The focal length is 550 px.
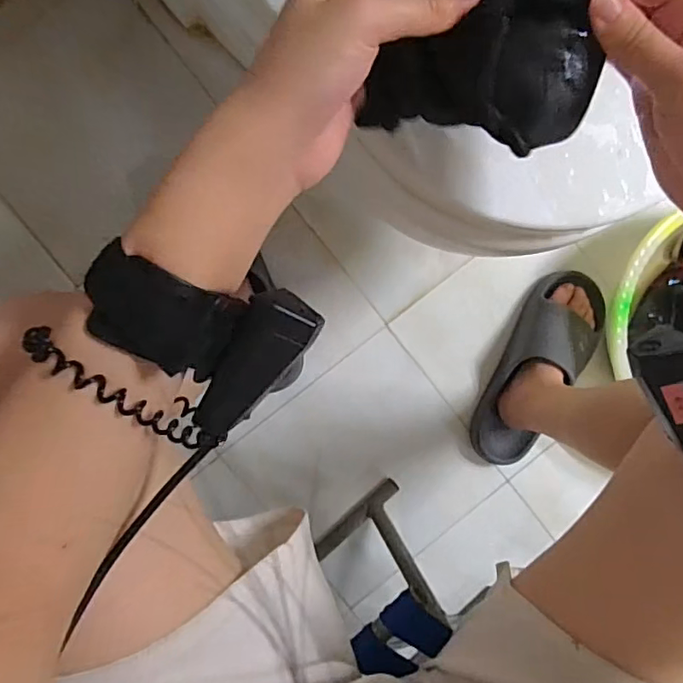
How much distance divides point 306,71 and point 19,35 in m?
0.661

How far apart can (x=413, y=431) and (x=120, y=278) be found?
0.619 metres

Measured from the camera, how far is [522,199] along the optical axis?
0.353 meters

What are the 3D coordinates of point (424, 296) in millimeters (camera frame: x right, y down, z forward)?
(123, -66, 771)

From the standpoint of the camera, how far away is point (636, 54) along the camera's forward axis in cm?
19.4

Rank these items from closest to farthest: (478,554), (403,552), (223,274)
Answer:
(223,274) → (403,552) → (478,554)

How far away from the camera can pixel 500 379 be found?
745 mm

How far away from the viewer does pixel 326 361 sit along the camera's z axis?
2.570 ft

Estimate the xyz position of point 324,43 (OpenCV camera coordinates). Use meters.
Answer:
(-0.006, -0.115, 0.206)

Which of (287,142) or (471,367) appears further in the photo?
(471,367)

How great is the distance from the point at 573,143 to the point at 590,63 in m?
0.137

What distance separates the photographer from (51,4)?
674 mm

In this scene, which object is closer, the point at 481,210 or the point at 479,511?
the point at 481,210

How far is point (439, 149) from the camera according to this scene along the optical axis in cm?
33.9

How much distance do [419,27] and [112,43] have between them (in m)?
0.621

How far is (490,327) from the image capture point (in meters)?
0.765

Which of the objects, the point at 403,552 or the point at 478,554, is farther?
the point at 478,554

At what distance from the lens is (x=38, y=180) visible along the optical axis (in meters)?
0.767

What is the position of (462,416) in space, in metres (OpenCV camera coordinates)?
(0.180, 0.108, 0.785)

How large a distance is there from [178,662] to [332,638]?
0.194 m

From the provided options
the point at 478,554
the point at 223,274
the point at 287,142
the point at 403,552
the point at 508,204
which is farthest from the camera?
the point at 478,554

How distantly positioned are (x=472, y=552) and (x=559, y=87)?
0.733 meters

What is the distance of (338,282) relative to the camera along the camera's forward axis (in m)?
0.770
